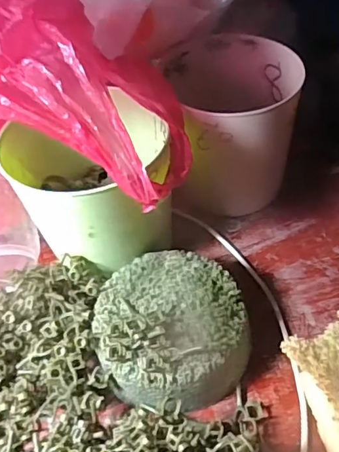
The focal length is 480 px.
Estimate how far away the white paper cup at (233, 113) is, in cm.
41.4
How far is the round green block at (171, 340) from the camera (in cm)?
33.1
